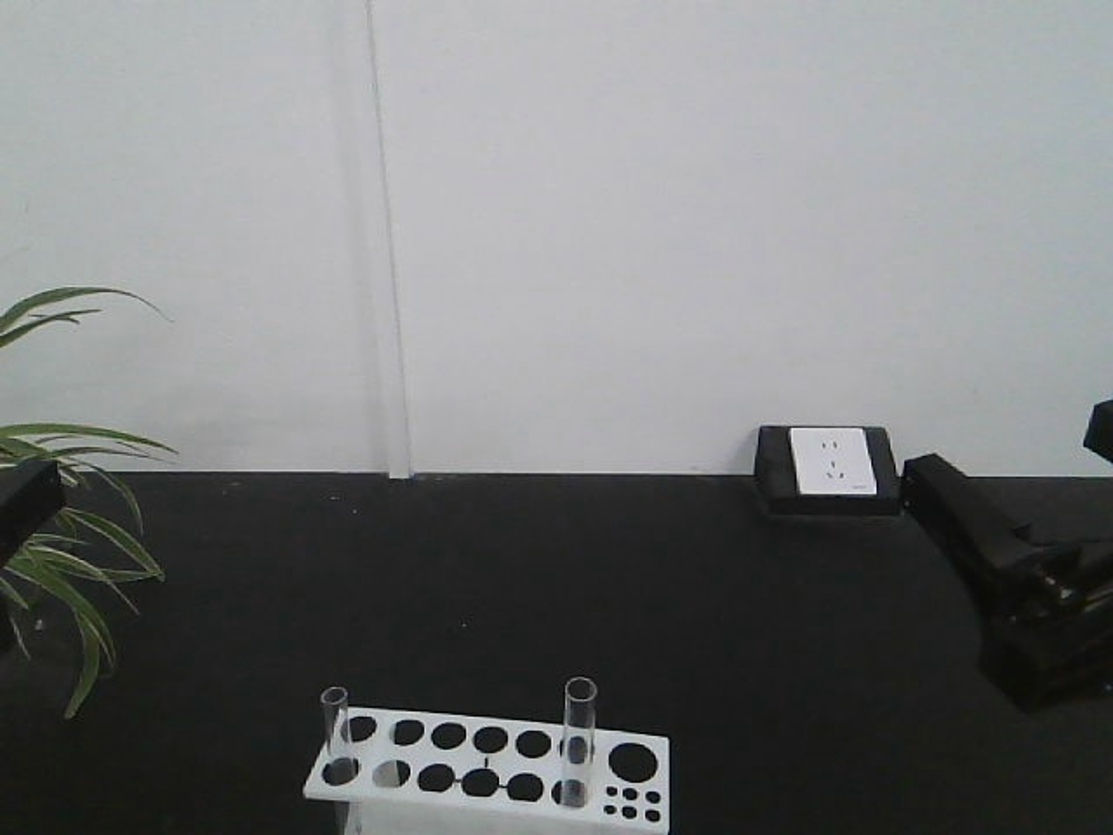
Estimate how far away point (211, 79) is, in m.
0.872
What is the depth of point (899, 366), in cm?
99.7
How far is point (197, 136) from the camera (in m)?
0.900
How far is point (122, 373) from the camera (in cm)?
101.5
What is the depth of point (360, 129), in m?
0.878
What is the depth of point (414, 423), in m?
1.029
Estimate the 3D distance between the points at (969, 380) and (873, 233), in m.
0.216
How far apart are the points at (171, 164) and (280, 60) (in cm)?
16.6
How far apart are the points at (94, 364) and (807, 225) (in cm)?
83.3
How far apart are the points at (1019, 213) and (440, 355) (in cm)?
65.0
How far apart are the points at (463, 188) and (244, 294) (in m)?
0.282
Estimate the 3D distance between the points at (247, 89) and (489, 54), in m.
0.252
